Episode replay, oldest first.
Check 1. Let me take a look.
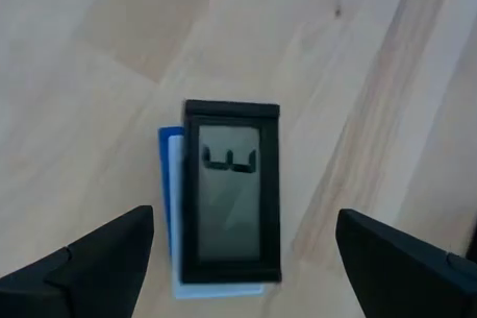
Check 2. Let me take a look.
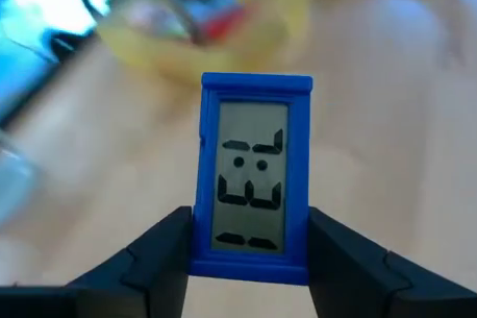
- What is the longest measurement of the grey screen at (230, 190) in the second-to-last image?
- 4.7 cm
